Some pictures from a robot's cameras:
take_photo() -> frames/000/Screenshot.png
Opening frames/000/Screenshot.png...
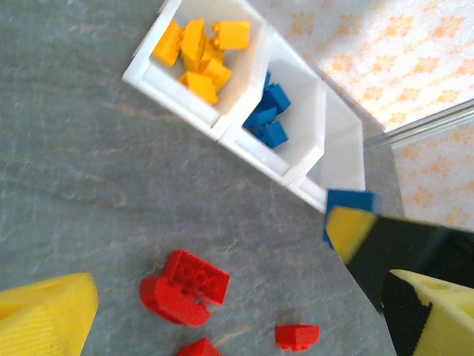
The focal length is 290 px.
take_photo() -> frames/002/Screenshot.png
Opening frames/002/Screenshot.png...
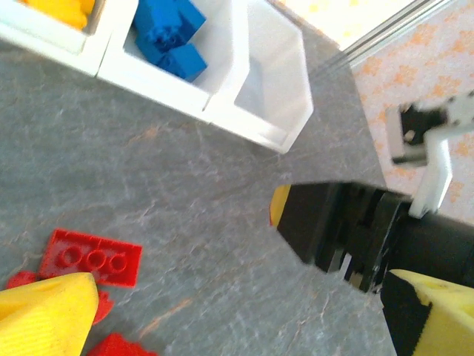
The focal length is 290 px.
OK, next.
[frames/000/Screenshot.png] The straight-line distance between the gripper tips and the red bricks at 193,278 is 197 mm.
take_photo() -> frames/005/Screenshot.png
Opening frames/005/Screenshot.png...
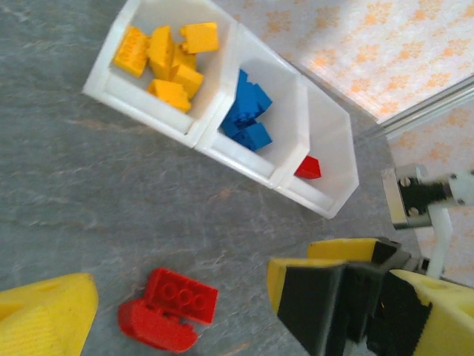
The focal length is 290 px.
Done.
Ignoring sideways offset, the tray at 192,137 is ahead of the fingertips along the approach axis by 233 mm.
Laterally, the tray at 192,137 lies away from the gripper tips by 48 mm to the left.
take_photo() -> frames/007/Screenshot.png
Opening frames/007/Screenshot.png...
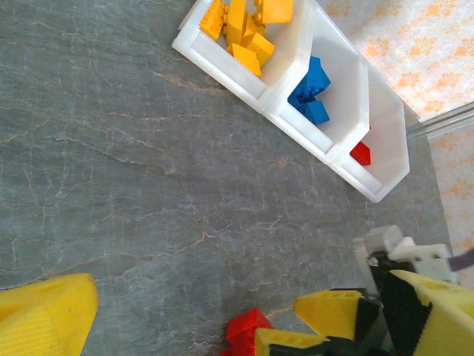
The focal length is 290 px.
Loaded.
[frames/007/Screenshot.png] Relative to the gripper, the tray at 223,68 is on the left.
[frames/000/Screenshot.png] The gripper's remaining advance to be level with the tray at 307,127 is 333 mm.
